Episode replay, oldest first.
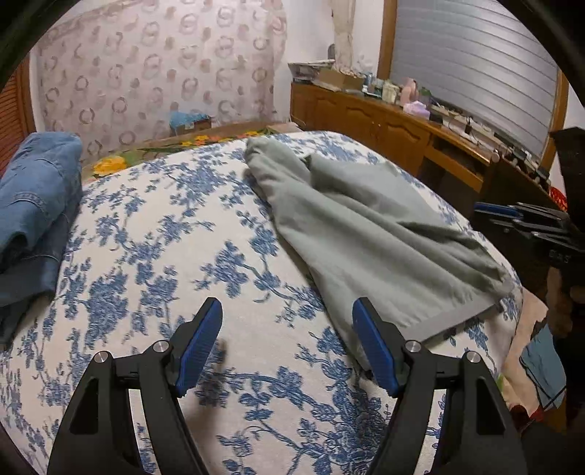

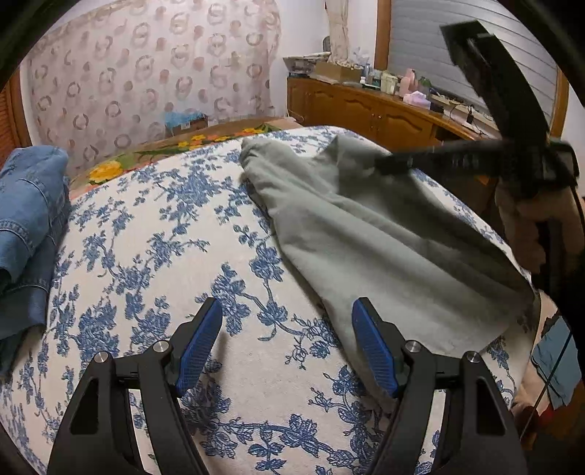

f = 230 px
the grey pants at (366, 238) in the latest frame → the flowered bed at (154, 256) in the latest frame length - 15.5 cm
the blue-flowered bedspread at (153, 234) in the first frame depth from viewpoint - 17.8 cm
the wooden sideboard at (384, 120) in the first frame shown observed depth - 111.1 cm
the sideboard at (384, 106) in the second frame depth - 104.3 cm
